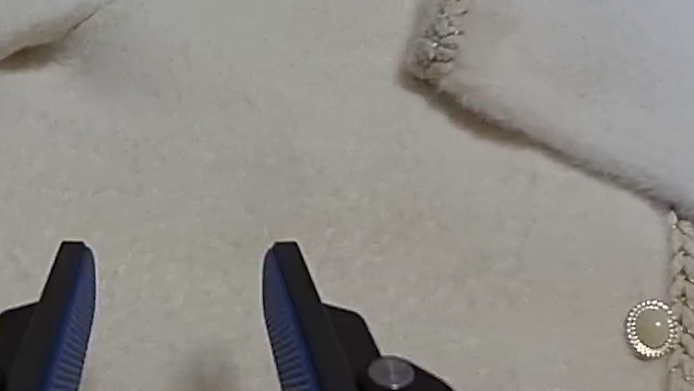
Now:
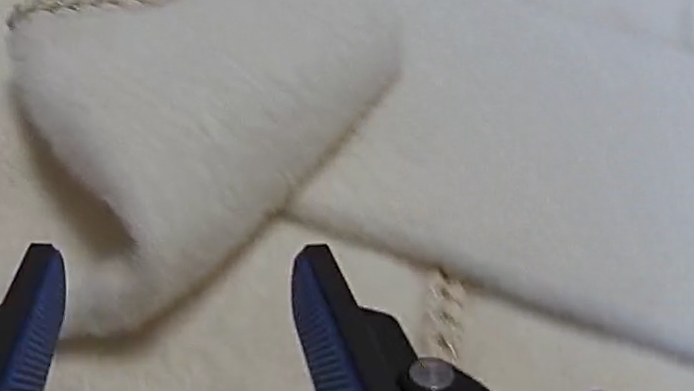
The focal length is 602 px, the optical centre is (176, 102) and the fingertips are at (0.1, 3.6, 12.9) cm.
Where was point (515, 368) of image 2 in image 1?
out of view
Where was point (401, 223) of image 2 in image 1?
[647, 162]
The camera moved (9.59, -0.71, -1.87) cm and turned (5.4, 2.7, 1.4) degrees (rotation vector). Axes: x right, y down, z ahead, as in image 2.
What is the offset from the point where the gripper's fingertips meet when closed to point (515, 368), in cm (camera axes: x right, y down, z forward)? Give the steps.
In image 1: out of view, so can't triangulate
Estimated depth ≈ 17.6 cm
Right of the camera ≈ 12.2 cm
Down from the camera ≈ 9.6 cm
Offset = (right, down, depth) − fingertips = (12.2, 9.6, 17.6) − (0.1, 3.6, 12.9) = (12.1, 6.0, 4.7) cm
Is that point where the fingertips would close? no
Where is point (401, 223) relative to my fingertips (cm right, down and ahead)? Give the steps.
In image 1: (647, 162)
Lens distortion: too large to triangulate
Estimated depth ≈ 21.4 cm
Right of the camera ≈ 8.6 cm
Down from the camera ≈ 4.6 cm
Offset = (right, down, depth) − fingertips = (8.6, 4.6, 21.4) − (0.1, 3.6, 12.9) = (8.5, 1.0, 8.5) cm
Is that point where the fingertips would close? no
